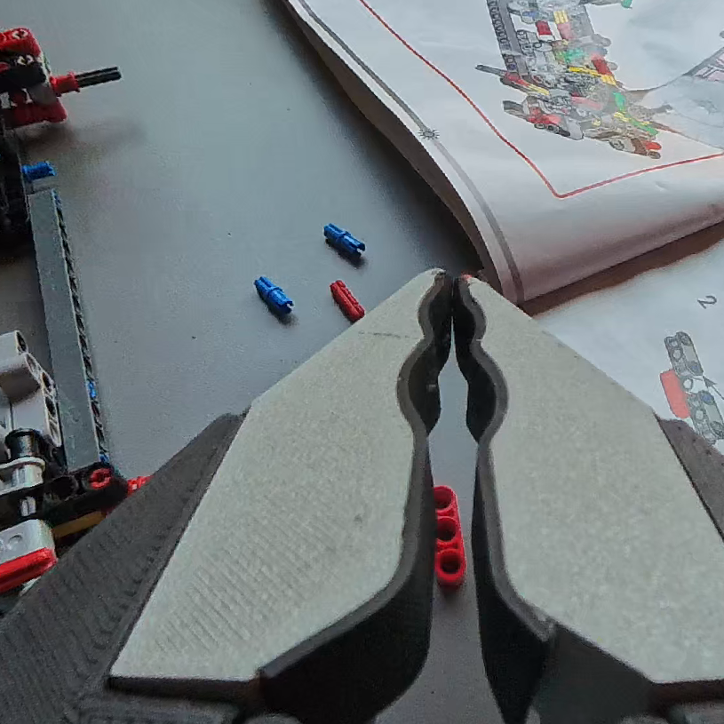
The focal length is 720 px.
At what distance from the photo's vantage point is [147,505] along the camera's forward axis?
8.6cm

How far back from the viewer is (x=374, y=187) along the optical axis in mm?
245

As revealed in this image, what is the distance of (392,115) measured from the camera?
0.23m

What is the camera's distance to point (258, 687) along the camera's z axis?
0.07m

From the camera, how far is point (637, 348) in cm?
19.6

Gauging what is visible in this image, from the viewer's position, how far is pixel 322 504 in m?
0.08

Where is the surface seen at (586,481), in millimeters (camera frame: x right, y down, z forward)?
(28, 14, 83)

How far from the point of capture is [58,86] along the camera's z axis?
26.8cm

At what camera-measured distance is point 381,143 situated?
25.7cm

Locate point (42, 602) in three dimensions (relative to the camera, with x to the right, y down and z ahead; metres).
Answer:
(-0.031, 0.024, 0.076)

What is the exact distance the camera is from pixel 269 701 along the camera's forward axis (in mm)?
66
